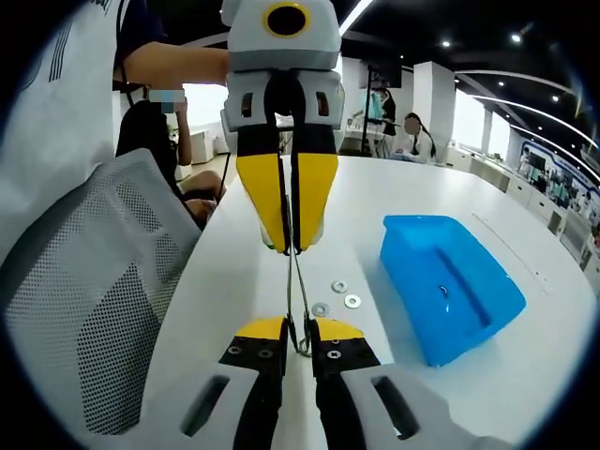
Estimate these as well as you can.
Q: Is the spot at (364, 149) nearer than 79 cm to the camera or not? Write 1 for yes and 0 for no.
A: 0
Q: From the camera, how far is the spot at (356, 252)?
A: 24.0 cm
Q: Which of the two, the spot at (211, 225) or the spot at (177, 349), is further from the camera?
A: the spot at (211, 225)
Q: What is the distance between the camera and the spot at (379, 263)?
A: 22.2 cm
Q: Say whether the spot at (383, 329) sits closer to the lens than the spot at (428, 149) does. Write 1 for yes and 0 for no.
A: 1
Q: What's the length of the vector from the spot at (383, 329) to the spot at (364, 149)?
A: 209.4 cm
